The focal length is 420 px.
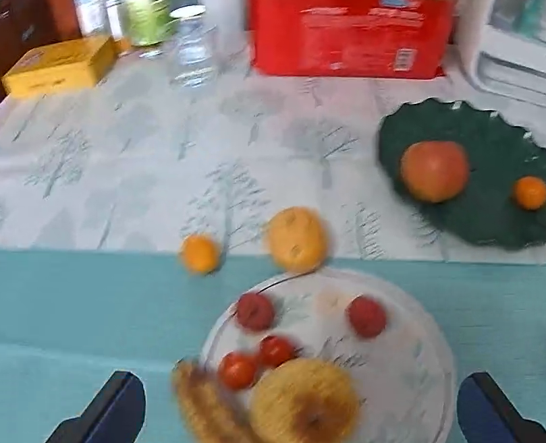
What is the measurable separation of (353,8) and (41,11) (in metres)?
1.857

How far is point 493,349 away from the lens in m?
0.303

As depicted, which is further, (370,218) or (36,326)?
(370,218)

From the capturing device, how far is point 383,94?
54.7 cm

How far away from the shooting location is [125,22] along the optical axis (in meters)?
0.603

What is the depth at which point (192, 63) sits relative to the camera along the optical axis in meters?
0.560

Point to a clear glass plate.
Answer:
(405,346)

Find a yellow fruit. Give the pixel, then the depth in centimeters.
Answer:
[294,239], 32.9 centimeters

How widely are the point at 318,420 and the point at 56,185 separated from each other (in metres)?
0.392

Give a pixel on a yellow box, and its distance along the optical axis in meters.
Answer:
(59, 67), 0.559 meters

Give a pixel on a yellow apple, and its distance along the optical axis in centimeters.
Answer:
(304, 406), 23.3 centimeters

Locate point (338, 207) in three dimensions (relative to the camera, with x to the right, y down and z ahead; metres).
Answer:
(0.065, -0.014, 0.409)

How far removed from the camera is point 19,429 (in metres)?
0.264

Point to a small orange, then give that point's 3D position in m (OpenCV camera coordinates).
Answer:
(199,253), at (-0.062, 0.027, 0.346)

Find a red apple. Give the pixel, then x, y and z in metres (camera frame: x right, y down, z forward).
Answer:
[433, 171], at (0.151, -0.050, 0.371)

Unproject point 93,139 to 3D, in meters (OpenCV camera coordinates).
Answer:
(-0.232, -0.110, 0.496)

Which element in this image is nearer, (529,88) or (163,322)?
(163,322)

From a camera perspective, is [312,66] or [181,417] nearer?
[181,417]

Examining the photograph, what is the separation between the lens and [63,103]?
56.4cm

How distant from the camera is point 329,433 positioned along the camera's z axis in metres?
0.231

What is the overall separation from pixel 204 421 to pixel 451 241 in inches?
11.02

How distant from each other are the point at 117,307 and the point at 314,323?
170 millimetres

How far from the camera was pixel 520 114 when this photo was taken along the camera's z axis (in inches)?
20.91
